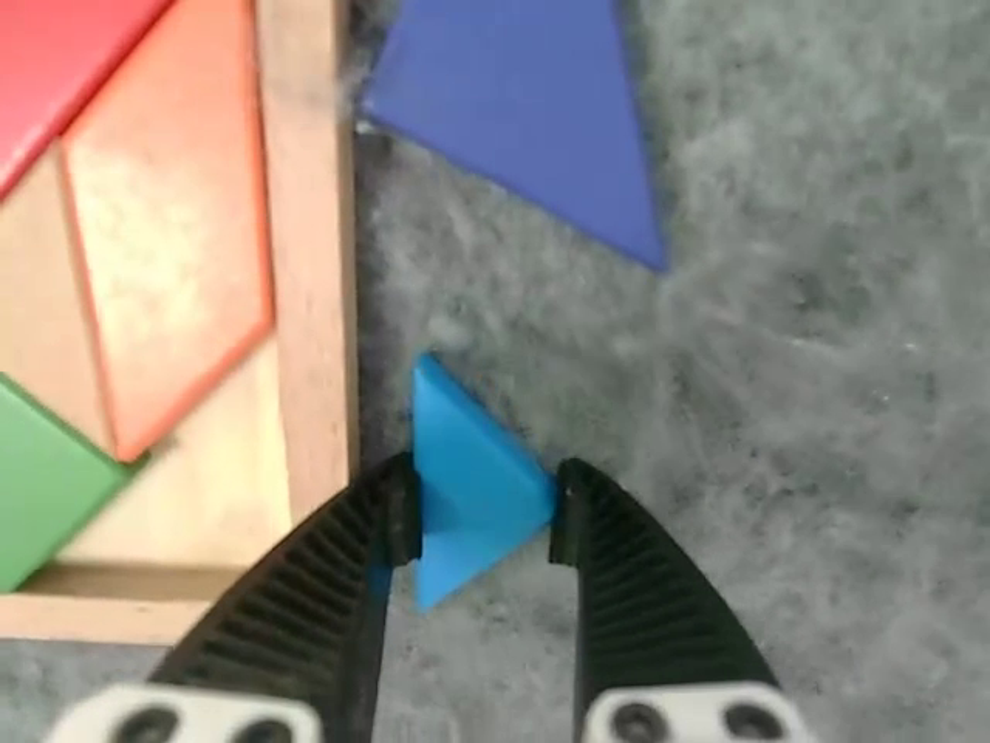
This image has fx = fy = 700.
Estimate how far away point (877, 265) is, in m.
0.113
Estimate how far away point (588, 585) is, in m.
0.096
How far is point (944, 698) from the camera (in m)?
0.150
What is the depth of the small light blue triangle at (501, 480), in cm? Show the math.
Physical span ~ 2.3 cm
Endpoints: (422, 482), (550, 479)
Span in pixels = sqrt((550 - 422)**2 + (482 - 479)**2) = 128 px
Distance from the camera = focal length * physical span / span in pixels = 700 * 2.3 / 128 = 12.6 cm
